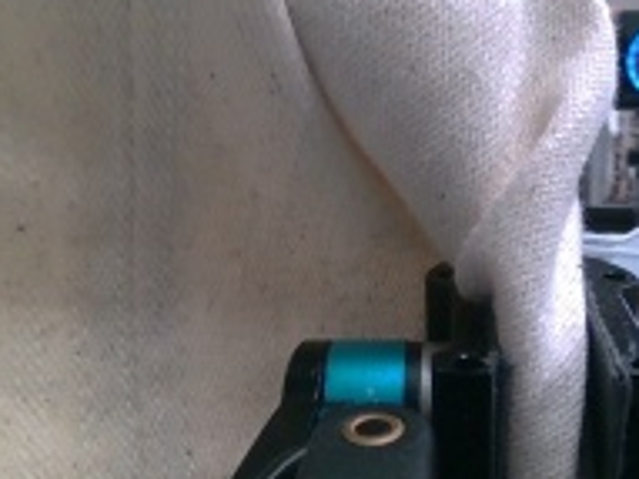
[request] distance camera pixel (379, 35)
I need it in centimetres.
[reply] 10.0
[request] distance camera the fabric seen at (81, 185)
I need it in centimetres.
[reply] 13.9
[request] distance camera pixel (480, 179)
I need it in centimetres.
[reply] 10.1
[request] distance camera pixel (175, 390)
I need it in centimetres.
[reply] 14.8
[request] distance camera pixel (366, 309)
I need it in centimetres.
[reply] 14.4
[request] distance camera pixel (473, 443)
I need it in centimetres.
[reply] 8.4
